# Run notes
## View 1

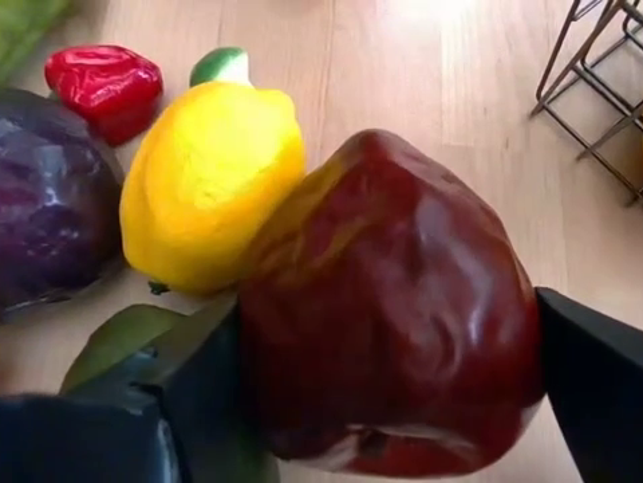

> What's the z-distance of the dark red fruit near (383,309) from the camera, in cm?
7.9 cm.
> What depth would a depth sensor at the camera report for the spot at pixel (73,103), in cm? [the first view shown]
14.3 cm.
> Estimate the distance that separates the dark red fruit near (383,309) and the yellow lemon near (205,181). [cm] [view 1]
6.2 cm.
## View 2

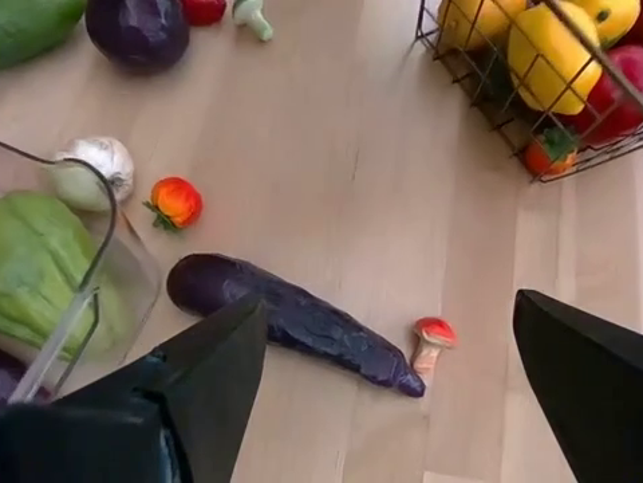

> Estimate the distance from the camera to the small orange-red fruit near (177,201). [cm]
27.4 cm.
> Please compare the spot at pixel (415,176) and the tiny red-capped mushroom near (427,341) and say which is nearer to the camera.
The tiny red-capped mushroom near (427,341).
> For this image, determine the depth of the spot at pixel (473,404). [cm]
26.9 cm.
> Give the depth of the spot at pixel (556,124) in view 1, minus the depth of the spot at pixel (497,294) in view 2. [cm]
-12.2 cm.
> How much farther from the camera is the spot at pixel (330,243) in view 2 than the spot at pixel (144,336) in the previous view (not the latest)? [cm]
19.6 cm.
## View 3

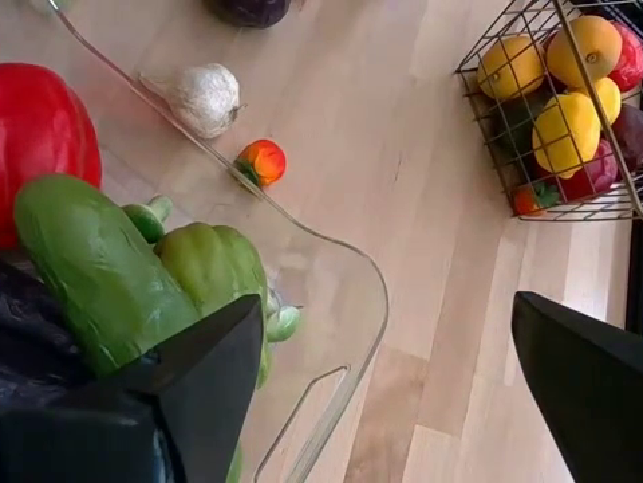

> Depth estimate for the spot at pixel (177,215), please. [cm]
29.0 cm.
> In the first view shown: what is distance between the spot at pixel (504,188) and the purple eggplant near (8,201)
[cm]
15.8 cm.
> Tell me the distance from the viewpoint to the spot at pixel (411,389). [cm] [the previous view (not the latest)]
25.8 cm.
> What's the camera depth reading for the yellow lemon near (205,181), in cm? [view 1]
11.5 cm.
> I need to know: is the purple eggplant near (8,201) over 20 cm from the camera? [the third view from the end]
No.
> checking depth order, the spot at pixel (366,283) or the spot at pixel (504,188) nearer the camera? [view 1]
The spot at pixel (366,283).
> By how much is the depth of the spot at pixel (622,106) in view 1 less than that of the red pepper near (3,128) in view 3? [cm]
3.2 cm.
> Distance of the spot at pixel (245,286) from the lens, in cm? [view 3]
24.8 cm.
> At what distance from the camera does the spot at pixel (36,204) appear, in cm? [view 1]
11.5 cm.
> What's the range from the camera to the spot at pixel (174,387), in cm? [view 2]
6.5 cm.
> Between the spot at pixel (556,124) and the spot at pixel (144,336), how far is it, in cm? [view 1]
16.8 cm.
